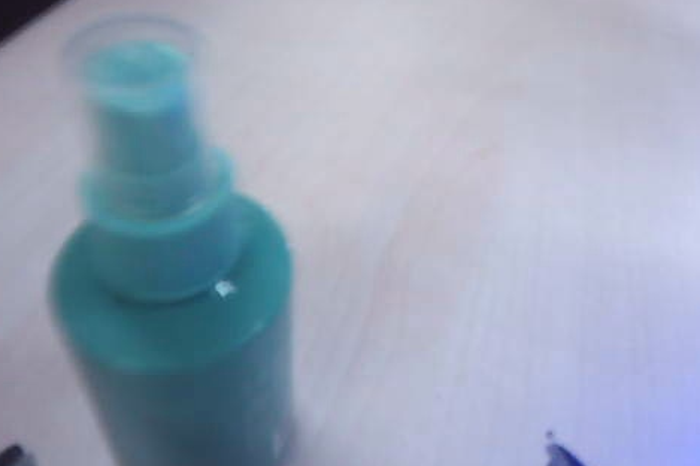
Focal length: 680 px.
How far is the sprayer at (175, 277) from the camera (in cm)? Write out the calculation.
Actual span ≈ 4.3 cm
Edge pixels: (51, 276), (291, 279)
Apparent span = √((291 − 51)² + (279 − 276)²) = 240 px
Distance = focal length × actual span / apparent span = 680 × 4.3 / 240 = 12.2 cm
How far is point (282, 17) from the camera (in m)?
0.330
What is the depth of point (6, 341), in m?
0.194
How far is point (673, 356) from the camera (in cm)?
20.5
